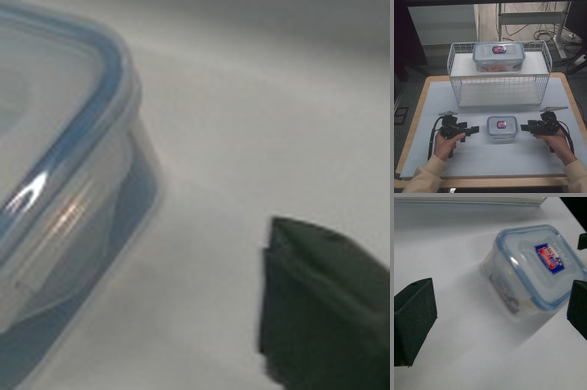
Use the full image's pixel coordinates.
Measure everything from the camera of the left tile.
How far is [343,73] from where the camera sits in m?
0.19

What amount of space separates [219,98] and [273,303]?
0.363ft

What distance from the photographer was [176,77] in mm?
210

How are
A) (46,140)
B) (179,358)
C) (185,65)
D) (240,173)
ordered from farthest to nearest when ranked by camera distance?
(185,65) > (240,173) > (179,358) > (46,140)

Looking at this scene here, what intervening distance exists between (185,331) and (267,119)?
65mm

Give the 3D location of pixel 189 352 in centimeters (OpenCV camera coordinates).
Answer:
(-0.2, 3.7, 15.7)

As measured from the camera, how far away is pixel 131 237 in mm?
180

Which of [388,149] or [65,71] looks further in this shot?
[388,149]

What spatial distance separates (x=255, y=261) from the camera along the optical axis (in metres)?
0.17

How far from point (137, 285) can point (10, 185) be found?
5.3 cm

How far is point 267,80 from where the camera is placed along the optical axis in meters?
0.20

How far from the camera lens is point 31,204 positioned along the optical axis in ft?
0.42

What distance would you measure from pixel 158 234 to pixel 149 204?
0.01m

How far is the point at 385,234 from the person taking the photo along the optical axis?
16.4 cm

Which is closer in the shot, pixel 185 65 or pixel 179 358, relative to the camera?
pixel 179 358

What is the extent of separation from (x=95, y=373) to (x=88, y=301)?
0.02 meters

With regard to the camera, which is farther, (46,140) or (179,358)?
(179,358)

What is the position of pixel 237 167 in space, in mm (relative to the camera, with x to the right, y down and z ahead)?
(11, -7, 184)

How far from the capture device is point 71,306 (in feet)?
0.56

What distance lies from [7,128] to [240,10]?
0.10 meters

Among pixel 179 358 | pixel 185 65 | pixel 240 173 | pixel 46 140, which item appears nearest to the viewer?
pixel 46 140

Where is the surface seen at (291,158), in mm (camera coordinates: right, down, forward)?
(24, -9, 182)

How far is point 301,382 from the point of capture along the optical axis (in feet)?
0.30
